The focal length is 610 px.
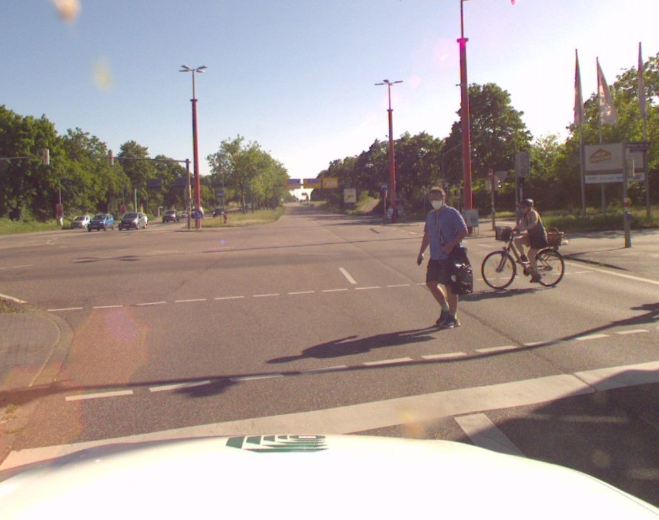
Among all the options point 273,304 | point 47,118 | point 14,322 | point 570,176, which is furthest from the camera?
point 570,176

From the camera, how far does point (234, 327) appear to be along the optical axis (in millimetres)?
8098

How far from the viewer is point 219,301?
10255 mm

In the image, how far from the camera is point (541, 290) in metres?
11.5

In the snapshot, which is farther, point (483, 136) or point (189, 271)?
point (483, 136)

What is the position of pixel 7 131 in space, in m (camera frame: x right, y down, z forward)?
(-34.34, -13.43, 60.41)

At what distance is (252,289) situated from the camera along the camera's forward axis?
11.8 meters

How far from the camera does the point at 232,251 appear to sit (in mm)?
21245

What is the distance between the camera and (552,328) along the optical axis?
26.1 ft

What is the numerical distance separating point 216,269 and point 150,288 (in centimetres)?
368

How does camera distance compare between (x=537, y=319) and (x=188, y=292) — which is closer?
(x=537, y=319)

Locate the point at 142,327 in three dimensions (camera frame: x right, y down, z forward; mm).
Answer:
(-2530, 892, 7996)

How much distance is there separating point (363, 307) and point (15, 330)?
5088 mm

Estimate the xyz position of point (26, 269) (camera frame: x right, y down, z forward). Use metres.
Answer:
(-8.34, 0.28, 15.91)

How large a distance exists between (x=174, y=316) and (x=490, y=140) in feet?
190

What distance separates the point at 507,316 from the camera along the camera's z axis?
351 inches

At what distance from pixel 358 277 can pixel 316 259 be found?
186 inches

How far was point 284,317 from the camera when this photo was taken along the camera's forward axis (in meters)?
8.79

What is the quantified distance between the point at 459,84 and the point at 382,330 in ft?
88.3

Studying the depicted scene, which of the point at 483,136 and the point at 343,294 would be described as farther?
the point at 483,136

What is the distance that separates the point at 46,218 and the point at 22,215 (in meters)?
7.79

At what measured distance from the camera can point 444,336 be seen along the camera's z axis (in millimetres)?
7374

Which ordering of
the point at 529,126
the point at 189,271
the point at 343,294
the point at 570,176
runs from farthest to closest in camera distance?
the point at 570,176, the point at 529,126, the point at 189,271, the point at 343,294
